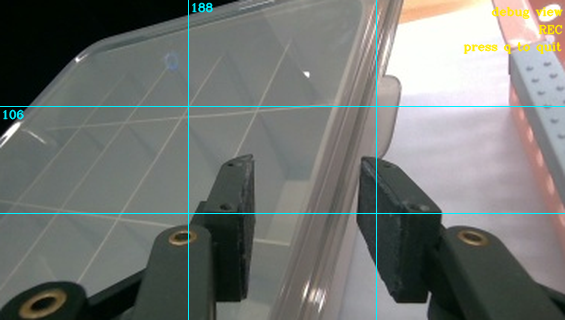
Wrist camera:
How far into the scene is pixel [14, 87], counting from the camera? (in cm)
89.6 centimetres
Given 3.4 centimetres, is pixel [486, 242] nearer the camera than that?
no
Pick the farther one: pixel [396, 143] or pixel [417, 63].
pixel [417, 63]
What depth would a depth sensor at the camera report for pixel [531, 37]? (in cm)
11.6 centimetres
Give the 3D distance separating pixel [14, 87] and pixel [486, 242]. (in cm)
115.4 centimetres
